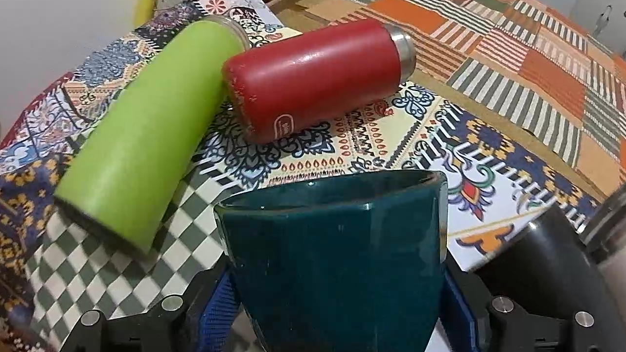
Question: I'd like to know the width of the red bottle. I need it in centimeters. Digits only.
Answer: 5.9

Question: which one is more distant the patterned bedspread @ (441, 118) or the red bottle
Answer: patterned bedspread

